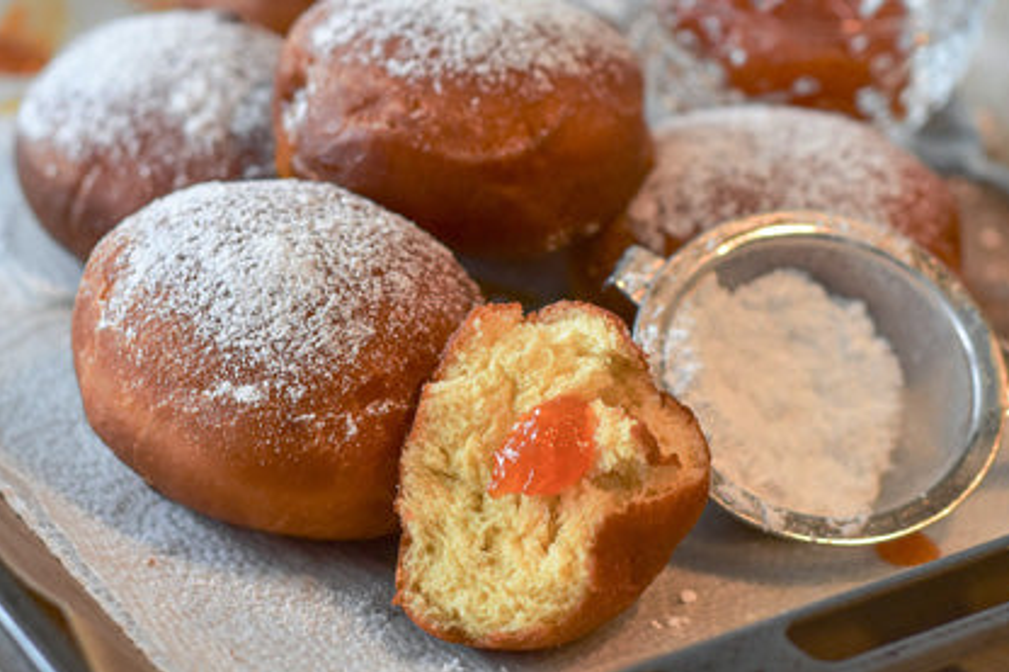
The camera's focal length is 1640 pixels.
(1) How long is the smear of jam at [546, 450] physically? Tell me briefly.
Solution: 2.6 cm end to end.
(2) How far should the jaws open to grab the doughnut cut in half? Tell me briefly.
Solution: roughly 6.0 cm
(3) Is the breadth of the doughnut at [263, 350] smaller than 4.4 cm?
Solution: nope
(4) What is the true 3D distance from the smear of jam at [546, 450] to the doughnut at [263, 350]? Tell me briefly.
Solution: ~6.3 cm
